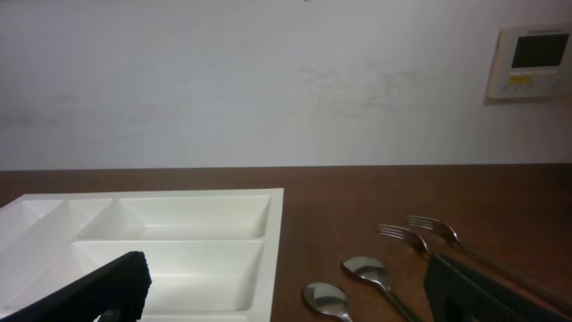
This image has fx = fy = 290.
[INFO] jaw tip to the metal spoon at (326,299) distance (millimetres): 254
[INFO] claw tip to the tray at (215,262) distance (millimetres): 282
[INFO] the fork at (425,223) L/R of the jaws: right
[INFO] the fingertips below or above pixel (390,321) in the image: above
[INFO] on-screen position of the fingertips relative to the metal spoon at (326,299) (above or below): above
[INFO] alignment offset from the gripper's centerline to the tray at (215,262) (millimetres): left 83; down 187
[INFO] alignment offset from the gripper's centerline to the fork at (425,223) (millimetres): right 210; down 193
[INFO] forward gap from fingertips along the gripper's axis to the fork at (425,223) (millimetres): 282
